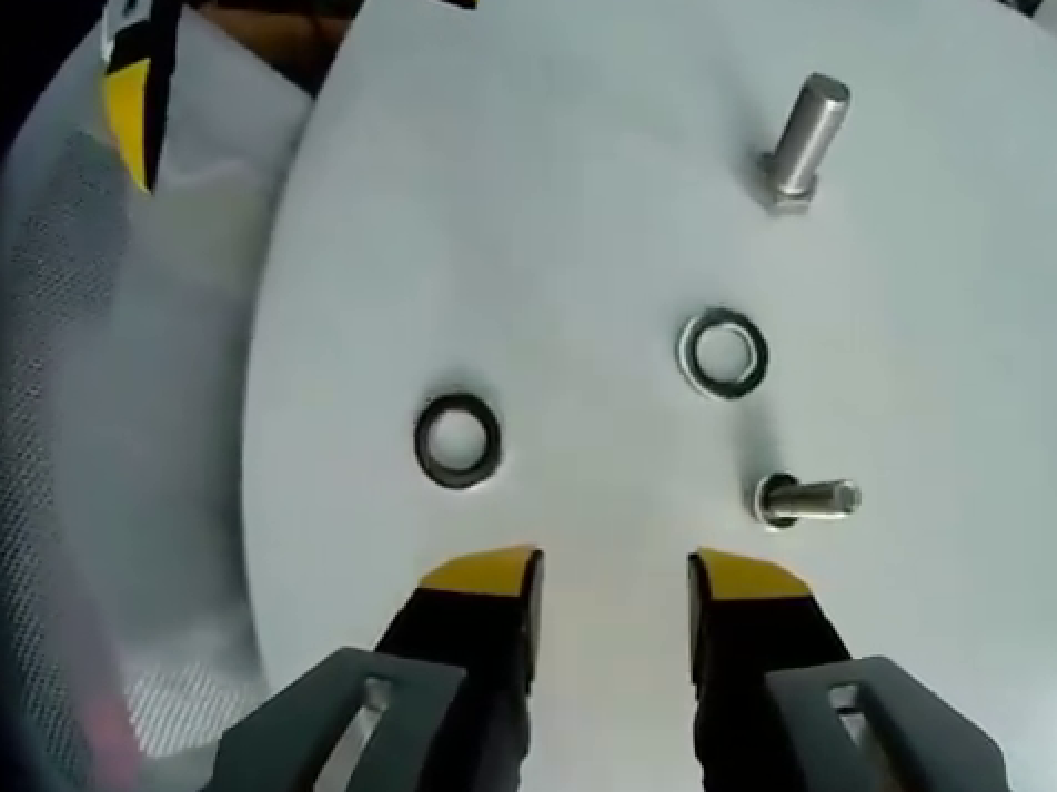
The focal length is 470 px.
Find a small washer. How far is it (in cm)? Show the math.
Location: (467, 404)
Opposite edges: (457, 393), (457, 489)
Apparent span = 489 - 393 = 96 px
Physical span ~ 3.5 cm
Depth = focal length * physical span / apparent span = 470 * 3.5 / 96 = 17.1 cm
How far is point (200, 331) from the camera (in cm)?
17.5
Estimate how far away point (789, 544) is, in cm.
15.1
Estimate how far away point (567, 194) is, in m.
0.201
